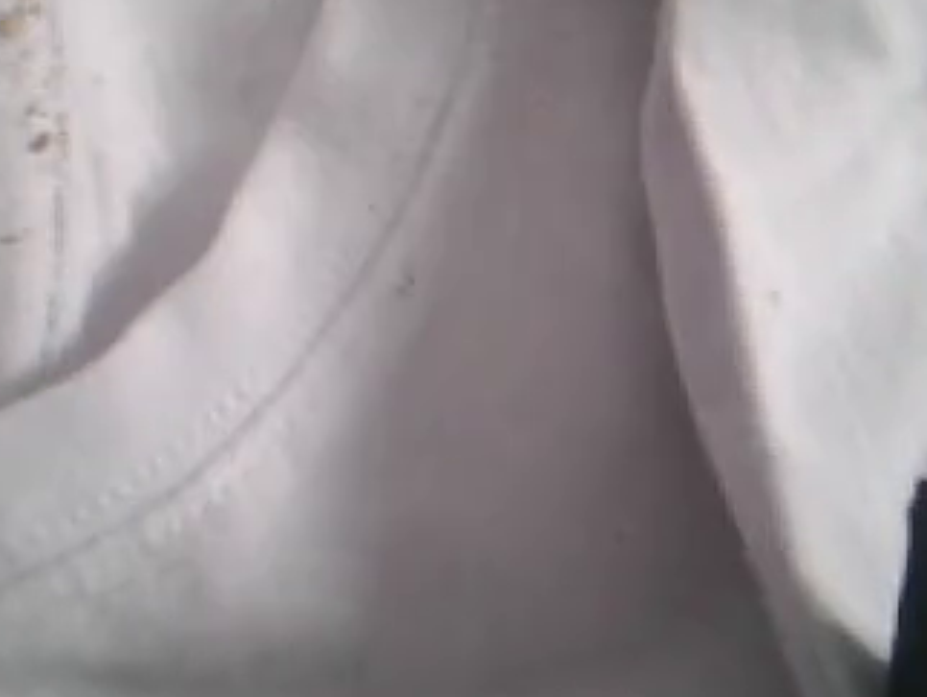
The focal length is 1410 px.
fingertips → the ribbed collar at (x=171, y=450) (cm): 2.1
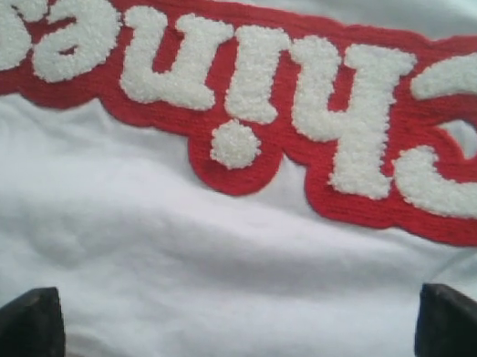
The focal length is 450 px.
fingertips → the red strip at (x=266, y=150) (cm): 8.4
